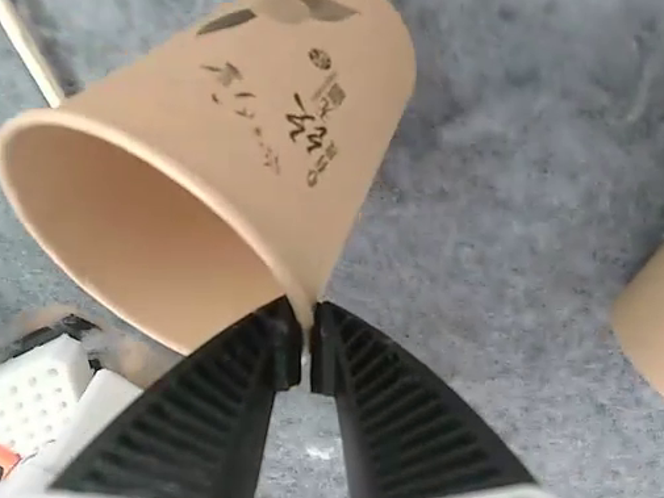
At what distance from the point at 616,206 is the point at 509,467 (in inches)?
5.53

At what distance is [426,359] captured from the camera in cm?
24.1

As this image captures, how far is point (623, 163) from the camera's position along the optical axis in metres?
0.191

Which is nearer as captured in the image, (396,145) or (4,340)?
(396,145)

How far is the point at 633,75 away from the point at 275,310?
0.442 feet

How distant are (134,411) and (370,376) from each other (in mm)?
40

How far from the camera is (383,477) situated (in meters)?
0.087

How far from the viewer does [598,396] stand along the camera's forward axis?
0.243 meters

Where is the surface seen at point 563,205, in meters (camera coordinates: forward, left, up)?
(0.201, -0.079, 0.015)

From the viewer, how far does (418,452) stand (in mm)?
91

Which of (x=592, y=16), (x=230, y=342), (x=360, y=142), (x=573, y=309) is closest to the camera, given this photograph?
(x=230, y=342)

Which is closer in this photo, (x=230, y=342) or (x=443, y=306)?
(x=230, y=342)

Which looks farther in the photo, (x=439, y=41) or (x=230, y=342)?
(x=439, y=41)

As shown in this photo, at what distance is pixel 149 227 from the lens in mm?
155

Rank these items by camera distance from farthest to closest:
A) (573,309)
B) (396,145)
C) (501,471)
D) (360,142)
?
(573,309) → (396,145) → (360,142) → (501,471)

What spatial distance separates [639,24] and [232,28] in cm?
12.2

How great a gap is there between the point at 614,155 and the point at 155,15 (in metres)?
0.153

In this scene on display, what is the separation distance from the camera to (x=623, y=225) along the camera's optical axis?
0.664 ft

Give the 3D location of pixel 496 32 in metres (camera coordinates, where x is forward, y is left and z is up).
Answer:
(0.176, -0.050, 0.066)

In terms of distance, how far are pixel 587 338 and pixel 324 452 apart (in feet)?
0.414

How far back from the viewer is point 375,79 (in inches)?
5.80

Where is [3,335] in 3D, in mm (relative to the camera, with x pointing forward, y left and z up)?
(257, 138, -36)

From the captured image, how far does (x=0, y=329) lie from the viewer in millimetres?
255
